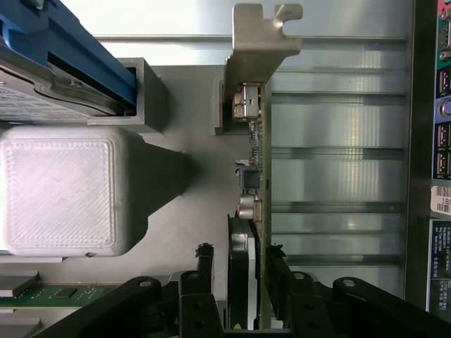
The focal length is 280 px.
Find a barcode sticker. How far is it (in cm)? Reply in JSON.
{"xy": [440, 193], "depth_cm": 17.7}
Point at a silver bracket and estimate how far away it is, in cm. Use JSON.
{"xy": [262, 46], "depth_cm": 7.6}
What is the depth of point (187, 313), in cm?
7.8
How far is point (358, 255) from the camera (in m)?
0.20
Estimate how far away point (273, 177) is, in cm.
20.3
